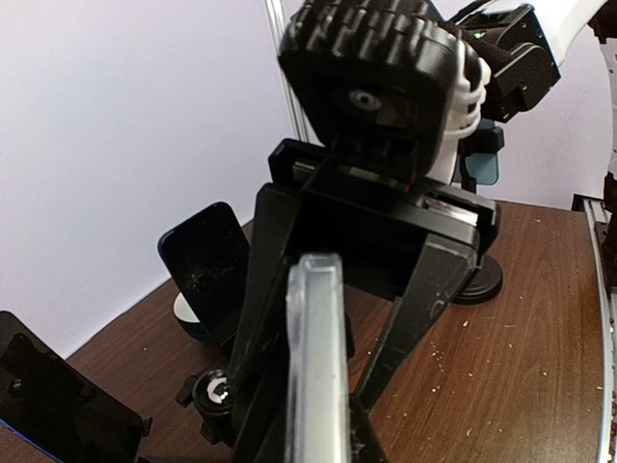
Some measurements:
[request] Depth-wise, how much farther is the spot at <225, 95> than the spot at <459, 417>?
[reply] 41.1 cm, approximately.
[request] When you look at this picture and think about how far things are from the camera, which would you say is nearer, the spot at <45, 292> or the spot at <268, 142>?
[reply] The nearer one is the spot at <45, 292>.
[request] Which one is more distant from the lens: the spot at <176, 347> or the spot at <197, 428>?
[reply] the spot at <176, 347>
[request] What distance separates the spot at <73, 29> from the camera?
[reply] I'd say 37.7 cm.
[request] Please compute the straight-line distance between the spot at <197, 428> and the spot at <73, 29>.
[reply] It comes to 65.9 cm.
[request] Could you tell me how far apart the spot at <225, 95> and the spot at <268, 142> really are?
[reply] That's roughly 17.6 cm.
